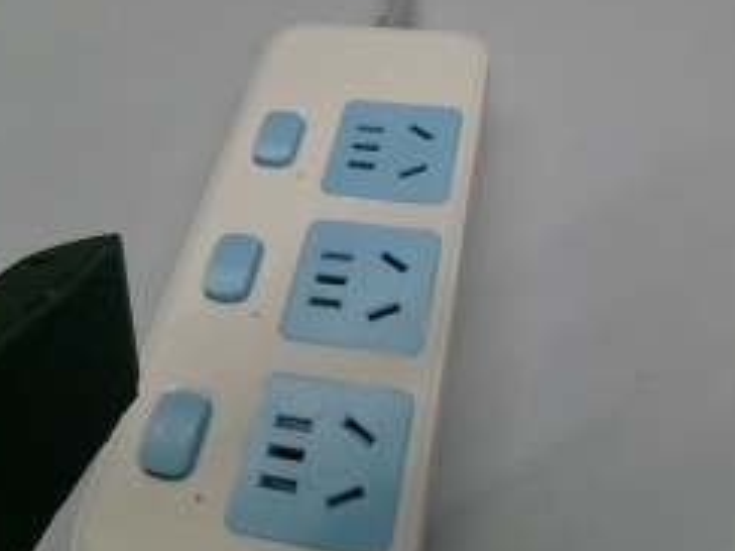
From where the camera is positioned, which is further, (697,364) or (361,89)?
(361,89)

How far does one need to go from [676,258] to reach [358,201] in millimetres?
94

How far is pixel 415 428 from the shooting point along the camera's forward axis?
0.462ft

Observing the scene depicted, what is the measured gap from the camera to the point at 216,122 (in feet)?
0.765

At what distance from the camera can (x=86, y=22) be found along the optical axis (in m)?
0.269

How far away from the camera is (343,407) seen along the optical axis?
0.145m

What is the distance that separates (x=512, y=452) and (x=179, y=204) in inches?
5.12

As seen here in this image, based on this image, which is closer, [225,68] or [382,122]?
[382,122]

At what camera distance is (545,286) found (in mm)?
186

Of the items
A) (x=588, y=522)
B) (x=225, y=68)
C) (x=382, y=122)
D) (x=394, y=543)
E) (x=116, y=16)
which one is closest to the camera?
(x=394, y=543)

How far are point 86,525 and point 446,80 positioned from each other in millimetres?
144

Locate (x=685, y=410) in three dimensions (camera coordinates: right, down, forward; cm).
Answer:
(8.1, 3.4, 16.4)

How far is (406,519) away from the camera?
5.21 inches

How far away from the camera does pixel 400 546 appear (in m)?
0.130

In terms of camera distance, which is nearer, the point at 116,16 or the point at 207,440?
the point at 207,440

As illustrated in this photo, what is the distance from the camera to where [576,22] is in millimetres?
235

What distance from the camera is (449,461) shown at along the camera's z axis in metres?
0.167

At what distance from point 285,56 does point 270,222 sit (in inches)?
2.44

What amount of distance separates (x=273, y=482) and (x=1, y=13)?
248 mm

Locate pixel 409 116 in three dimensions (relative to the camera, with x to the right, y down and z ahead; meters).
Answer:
(0.012, -0.045, 0.183)

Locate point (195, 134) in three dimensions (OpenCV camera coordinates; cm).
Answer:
(-6.0, -4.9, 23.2)

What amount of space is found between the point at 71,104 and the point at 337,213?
13.7 centimetres

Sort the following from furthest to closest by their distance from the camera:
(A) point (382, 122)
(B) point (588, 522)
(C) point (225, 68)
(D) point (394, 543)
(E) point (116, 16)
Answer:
(E) point (116, 16)
(C) point (225, 68)
(A) point (382, 122)
(B) point (588, 522)
(D) point (394, 543)
